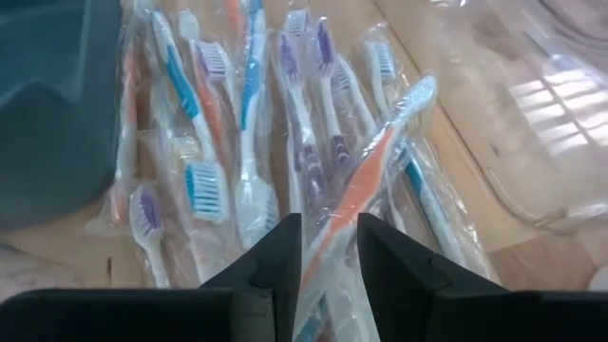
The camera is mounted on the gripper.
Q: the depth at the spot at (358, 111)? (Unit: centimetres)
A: About 16.7 cm.
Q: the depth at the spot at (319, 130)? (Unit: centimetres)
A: About 15.9 cm.
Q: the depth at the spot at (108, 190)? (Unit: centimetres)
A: About 16.7 cm.
